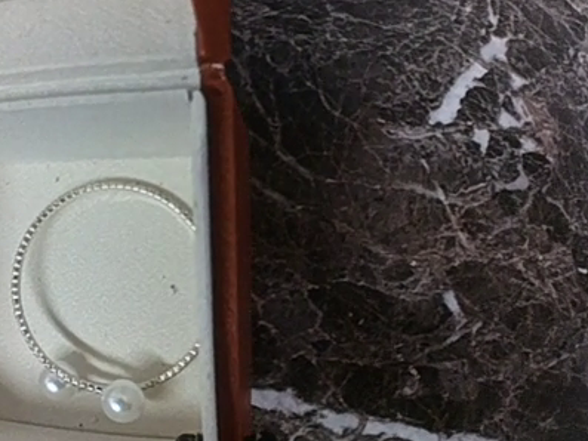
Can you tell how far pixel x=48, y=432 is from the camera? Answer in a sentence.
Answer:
In this image, the depth of pixel x=48, y=432 is roughly 12.0 cm.
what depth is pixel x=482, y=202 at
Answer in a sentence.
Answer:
The camera sees pixel x=482, y=202 at a depth of 14.2 cm.
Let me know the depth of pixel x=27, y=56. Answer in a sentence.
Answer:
The range from the camera to pixel x=27, y=56 is 7.7 cm.
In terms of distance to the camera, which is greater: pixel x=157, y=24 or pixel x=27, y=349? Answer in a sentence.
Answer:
Of the two, pixel x=157, y=24 and pixel x=27, y=349, the farther is pixel x=27, y=349.
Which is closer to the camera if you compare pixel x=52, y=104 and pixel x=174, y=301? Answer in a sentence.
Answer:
Pixel x=52, y=104 and pixel x=174, y=301 differ in depth, and the closer of them is pixel x=52, y=104.
